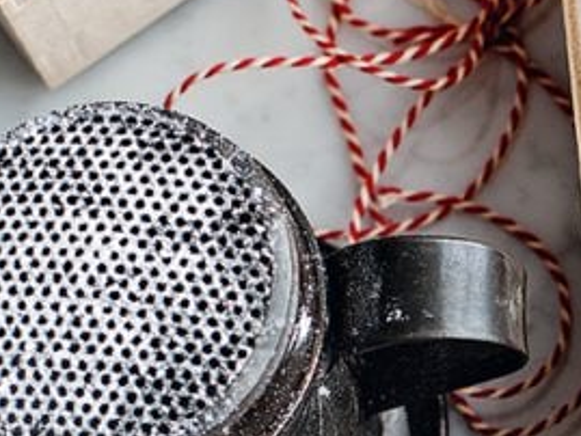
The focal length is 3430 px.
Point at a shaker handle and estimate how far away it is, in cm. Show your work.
Location: (426, 314)
Endpoints: (329, 305), (525, 322)
Apparent span = √((525 - 329)² + (322 - 305)²) = 197 px
True span ≈ 3.5 cm
Depth = focal length × true span / apparent span = 3430 × 3.5 / 197 = 60.9 cm
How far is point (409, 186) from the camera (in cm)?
72.5
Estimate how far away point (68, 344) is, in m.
0.591
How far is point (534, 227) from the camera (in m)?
0.724
